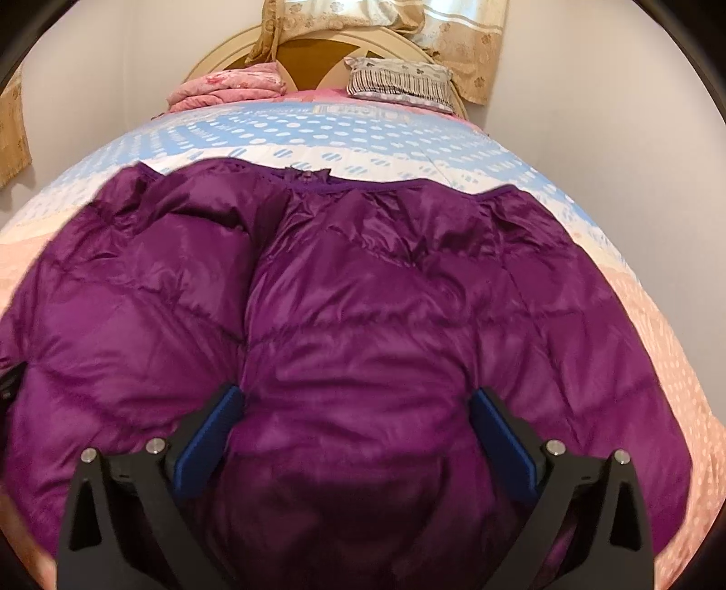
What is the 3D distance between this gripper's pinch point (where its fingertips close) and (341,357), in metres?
0.031

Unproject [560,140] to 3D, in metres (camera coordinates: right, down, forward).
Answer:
(1.304, -1.073, 1.140)

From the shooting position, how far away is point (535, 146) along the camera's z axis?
1359 mm

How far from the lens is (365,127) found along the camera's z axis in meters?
0.534

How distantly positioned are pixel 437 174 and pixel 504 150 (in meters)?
0.533

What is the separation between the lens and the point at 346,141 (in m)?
0.428

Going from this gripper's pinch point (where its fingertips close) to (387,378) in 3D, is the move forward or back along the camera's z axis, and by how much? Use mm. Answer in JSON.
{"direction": "back", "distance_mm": 28}

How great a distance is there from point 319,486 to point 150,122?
137.5cm

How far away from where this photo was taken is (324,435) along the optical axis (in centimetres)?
8.7

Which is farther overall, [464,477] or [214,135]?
[214,135]

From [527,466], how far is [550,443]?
12 millimetres

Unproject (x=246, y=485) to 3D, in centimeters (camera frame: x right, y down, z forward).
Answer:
(-3.4, 5.6, 7.0)

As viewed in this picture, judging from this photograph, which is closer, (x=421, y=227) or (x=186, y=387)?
(x=186, y=387)

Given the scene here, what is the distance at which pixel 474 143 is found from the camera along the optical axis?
24.22 inches

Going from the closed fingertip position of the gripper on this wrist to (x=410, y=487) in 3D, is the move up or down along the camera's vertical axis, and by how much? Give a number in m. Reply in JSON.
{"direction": "down", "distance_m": 0.022}

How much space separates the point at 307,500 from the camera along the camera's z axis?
7.1cm

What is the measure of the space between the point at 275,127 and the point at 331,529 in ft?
2.082

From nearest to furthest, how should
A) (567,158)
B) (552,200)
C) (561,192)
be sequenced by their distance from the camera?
(552,200) < (561,192) < (567,158)

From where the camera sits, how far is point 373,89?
40.71 inches

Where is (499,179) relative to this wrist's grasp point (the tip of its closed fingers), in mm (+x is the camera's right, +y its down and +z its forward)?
(258, -270, 279)

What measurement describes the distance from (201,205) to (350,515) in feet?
0.558

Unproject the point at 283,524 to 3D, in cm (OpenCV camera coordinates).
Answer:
(-2.1, 6.5, 6.3)

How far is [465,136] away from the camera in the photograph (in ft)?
2.176

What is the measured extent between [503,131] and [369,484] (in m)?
2.034

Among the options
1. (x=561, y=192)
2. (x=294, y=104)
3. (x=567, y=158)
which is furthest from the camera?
(x=567, y=158)

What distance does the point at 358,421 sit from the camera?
0.296ft

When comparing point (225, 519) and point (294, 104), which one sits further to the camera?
point (294, 104)
